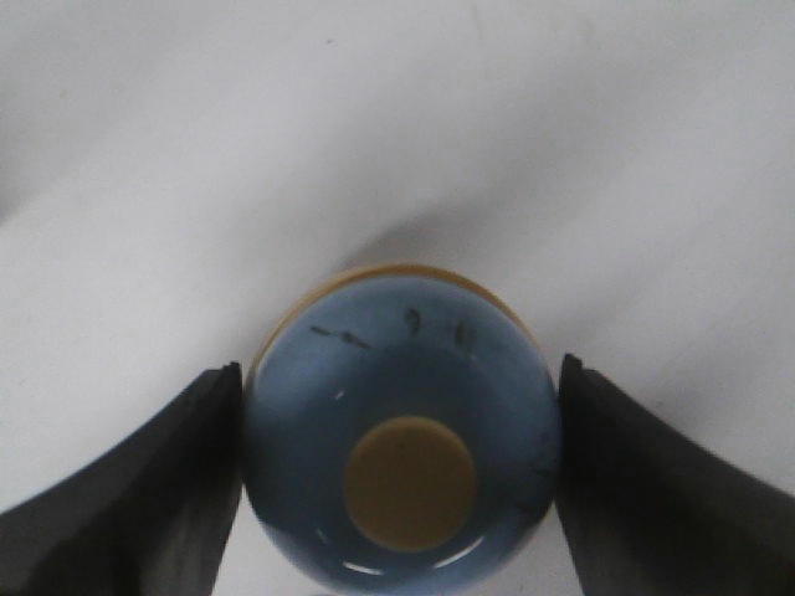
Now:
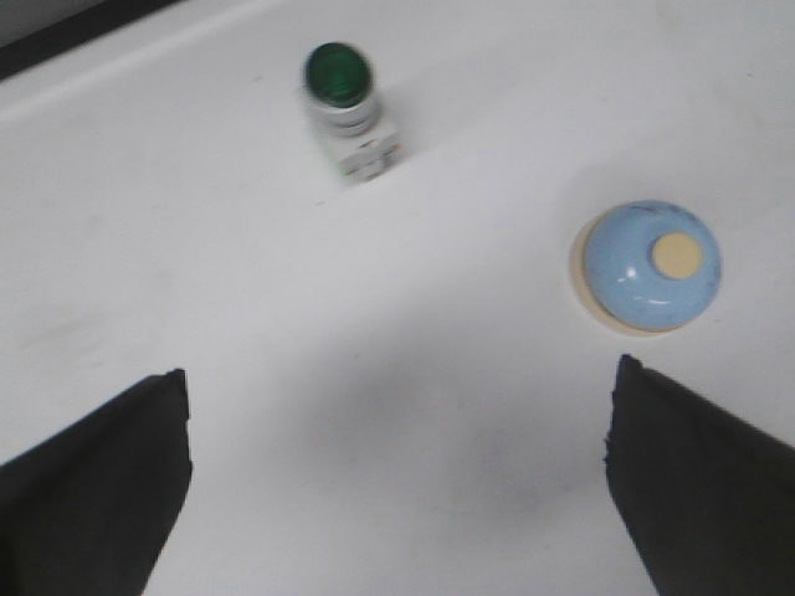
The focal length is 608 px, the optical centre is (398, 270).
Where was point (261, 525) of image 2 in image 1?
out of view
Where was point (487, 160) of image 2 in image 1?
[151, 203]
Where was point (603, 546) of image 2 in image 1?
out of view
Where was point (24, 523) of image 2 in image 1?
on the gripper
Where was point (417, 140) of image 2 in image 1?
[26, 193]
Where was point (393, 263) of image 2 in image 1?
[30, 410]
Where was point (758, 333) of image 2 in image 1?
hidden
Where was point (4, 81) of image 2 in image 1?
out of view
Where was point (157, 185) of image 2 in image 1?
out of view
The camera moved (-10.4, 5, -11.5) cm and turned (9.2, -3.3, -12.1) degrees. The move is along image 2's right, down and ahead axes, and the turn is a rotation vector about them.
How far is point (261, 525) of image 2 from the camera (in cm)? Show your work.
Match in image 1: out of view, so can't triangulate
Depth ~ 26.9 cm
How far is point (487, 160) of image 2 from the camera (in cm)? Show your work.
Match in image 1: (151, 203)
Lens distortion: small
With the camera's turn undone = (151, 203) rotated by (-9.2, 3.3, 12.1) degrees = (202, 256)
Shift in x = 202 - 487 = -285 px
Pixels from centre = 202 - 398 = -196 px
Depth = (focal length * move right - pixels from centre * move ahead) / shift = (608 * (-10.4) - (-196) * (-11.5)) / (-285) = (-6323.2 - 2254) / (-285) = -8577.2 / (-285) = 30.1 cm
